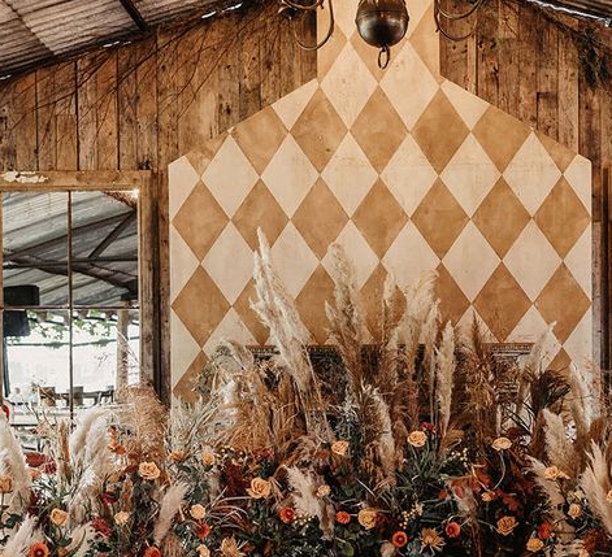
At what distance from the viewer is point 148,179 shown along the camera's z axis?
17.0 feet

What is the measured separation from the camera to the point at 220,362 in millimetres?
4420

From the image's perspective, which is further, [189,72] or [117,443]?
[189,72]

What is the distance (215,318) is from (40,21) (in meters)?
1.69

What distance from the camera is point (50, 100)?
207 inches

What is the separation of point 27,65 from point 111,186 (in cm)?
78

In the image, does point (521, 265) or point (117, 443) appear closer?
point (117, 443)

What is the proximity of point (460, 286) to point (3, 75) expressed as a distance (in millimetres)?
2727

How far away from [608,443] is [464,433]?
488 millimetres

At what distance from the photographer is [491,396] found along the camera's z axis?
318 centimetres

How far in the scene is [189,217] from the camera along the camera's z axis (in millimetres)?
4956

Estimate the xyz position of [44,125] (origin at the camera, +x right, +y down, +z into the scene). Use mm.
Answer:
(-1426, -841, 5261)

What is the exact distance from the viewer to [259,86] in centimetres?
517

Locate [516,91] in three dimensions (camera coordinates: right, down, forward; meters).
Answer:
(1.15, -1.02, 5.04)

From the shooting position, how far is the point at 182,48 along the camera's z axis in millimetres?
5229

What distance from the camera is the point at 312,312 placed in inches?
191

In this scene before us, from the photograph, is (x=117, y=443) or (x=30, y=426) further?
(x=30, y=426)

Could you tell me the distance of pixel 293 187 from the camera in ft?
16.0

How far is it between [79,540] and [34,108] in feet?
10.2

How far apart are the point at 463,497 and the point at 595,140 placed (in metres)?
2.63

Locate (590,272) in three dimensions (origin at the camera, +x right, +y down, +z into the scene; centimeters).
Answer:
(147, -3, 474)
